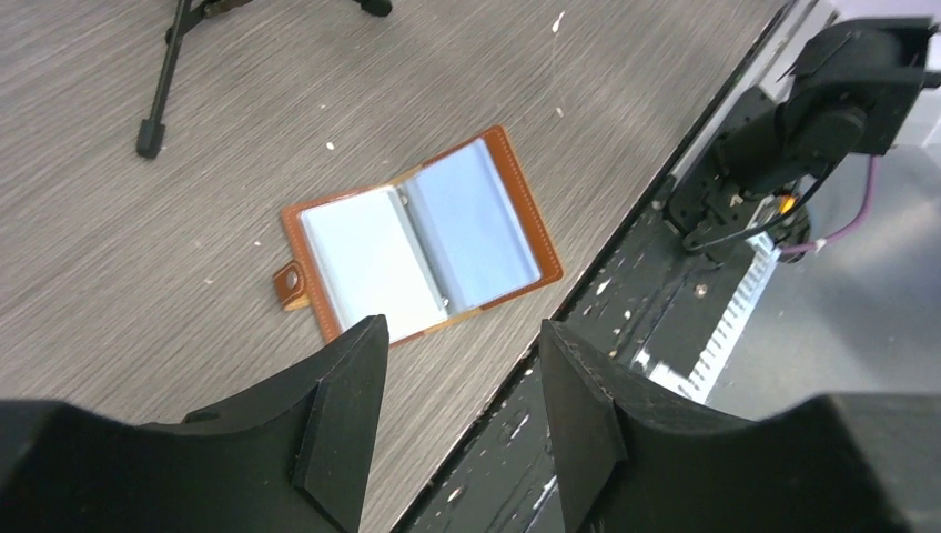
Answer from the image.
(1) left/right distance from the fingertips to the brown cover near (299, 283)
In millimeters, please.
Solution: left by 95 mm
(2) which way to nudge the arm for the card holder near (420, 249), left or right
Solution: left
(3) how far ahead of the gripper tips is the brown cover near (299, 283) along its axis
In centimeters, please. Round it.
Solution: approximately 9 cm
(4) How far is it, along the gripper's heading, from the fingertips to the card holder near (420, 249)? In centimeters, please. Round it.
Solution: approximately 13 cm
